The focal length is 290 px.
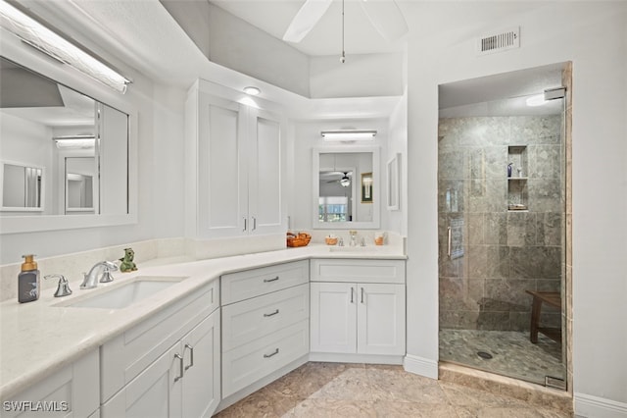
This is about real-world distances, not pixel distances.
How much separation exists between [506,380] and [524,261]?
0.88 metres

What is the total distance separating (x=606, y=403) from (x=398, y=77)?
8.72 feet

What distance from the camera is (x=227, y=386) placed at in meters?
1.82

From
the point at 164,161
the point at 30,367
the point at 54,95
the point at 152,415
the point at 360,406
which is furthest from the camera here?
the point at 164,161

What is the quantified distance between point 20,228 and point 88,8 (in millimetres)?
1130

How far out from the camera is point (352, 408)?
1.86 meters

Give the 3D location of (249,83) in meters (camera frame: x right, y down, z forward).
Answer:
(-0.51, -0.98, 2.25)

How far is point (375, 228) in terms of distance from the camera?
313cm

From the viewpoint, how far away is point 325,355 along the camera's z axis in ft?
7.93

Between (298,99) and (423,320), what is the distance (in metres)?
2.14

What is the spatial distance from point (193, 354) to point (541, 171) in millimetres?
2579

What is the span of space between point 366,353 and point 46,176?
2.42 m

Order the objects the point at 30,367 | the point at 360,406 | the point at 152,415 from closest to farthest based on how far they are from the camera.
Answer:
the point at 30,367, the point at 152,415, the point at 360,406

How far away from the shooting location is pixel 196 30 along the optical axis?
1.78m

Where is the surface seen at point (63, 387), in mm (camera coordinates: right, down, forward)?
(-675, 479, 770)

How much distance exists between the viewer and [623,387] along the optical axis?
5.60ft

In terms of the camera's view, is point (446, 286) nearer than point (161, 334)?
No

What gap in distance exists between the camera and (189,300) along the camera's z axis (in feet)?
4.73

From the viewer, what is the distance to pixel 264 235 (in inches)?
102

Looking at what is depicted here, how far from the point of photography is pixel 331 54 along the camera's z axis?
254 centimetres

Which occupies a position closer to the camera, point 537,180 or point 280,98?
point 537,180

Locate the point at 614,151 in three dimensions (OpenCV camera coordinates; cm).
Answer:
(182, -35, 173)
